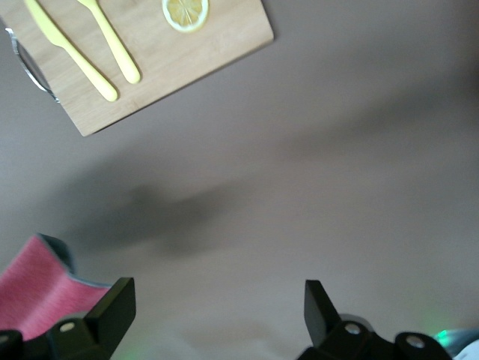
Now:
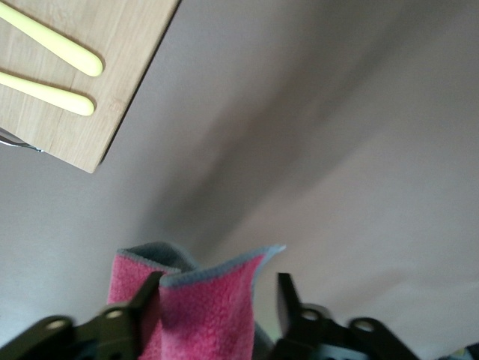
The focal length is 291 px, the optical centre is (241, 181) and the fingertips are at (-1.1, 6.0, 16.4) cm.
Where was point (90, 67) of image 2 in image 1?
[130, 76]
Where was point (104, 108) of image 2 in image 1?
[122, 103]
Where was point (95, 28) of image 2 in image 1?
[148, 59]
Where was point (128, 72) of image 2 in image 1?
[152, 92]
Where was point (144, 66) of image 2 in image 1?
[164, 95]
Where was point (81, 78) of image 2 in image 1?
[120, 78]
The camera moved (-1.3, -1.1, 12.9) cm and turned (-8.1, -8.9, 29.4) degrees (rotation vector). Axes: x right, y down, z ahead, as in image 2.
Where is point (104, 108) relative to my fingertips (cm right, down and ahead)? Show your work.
Match in image 1: (122, 103)
Lens distortion: small
With the camera's turn undone = (122, 103) rotated by (8.1, 8.9, -29.4) degrees = (135, 122)
Disparity in x = 135 - 104 = 31 px
Pixels from centre = 135 - 241 = -106 px
Depth = (focal length * move right - pixels from centre * move ahead) / disparity = (291 * (-1.3) - (-106) * 12.9) / 31 = (-378.3 - (-1367.4)) / 31 = 989.1 / 31 = 31.9 cm
Right of the camera: about -15.2 cm
Down from the camera: about -8.1 cm
Offset = (right, down, depth) - fingertips = (-15.2, -8.1, 31.9) - (-1.1, 6.0, 16.4) = (-14.1, -14.1, 15.5) cm
Between the fingers? no
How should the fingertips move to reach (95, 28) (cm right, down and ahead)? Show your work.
Match in image 1: (148, 59)
Lens distortion: small
With the camera's turn undone = (148, 59) rotated by (8.1, 8.9, -29.4) degrees = (133, 69)
Disparity in y = 69 - 28 = 41 px
Pixels from centre = 69 - 181 = -112 px
Depth = (focal length * move down - pixels from centre * move ahead) / disparity = (291 * (-1.1) - (-112) * 12.9) / 41 = (-320.1 - (-1444.8)) / 41 = 1124.7 / 41 = 27.4 cm
Right of the camera: about -14.0 cm
Down from the camera: about -14.6 cm
Offset = (right, down, depth) - fingertips = (-14.0, -14.6, 27.4) - (-1.1, 6.0, 16.4) = (-12.9, -20.6, 11.0) cm
Between the fingers? no
